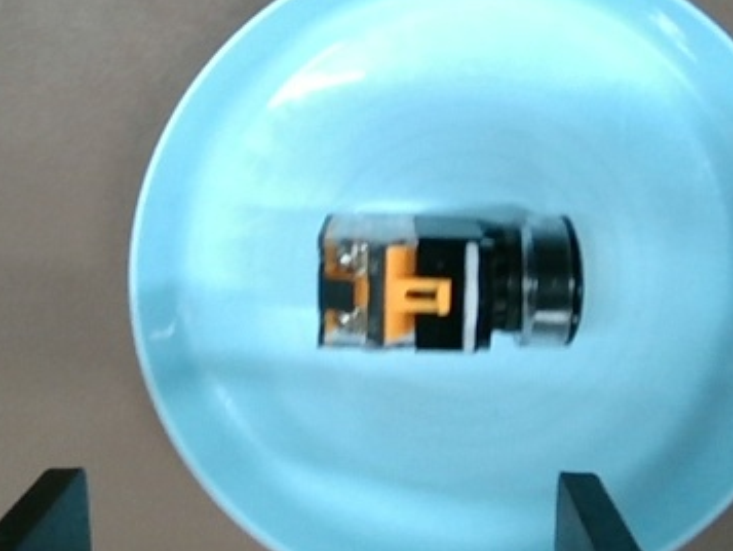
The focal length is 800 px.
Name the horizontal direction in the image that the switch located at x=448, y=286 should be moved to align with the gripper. left
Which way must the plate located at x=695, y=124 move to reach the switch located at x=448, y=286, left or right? left
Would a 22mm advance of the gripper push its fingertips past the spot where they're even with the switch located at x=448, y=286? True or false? false
